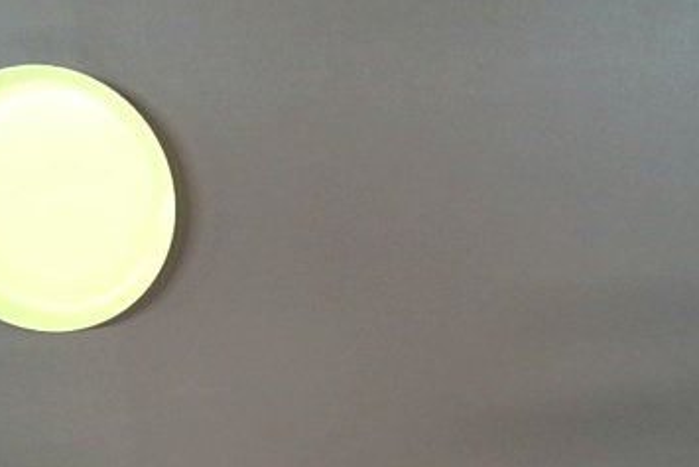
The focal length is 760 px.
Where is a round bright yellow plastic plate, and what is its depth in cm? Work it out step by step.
Location: (46, 194)
Edge pixels: (45, 66), (45, 330)
Size in the image = 330 - 66 = 264 px
Physical size ≈ 18.5 cm
Distance from the camera = focal length * physical size / size in the image = 760 * 18.5 / 264 = 53.3 cm
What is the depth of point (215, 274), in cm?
56.2
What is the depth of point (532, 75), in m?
0.521
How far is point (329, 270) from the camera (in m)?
0.559
